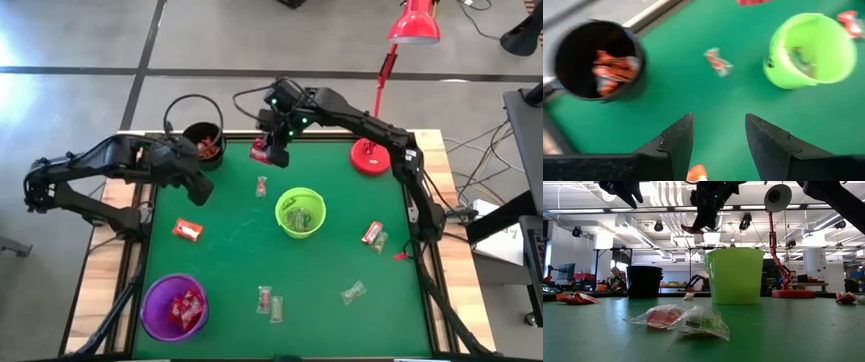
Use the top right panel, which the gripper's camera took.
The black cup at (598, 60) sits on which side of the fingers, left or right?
left
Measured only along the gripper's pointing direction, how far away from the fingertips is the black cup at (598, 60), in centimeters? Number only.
25.8
